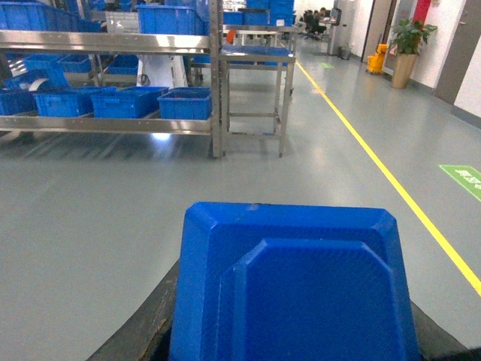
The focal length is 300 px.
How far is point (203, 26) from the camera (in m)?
2.08
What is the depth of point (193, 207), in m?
0.07
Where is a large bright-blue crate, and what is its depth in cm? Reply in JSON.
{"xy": [184, 103], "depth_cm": 211.6}
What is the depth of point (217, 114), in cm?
224.1
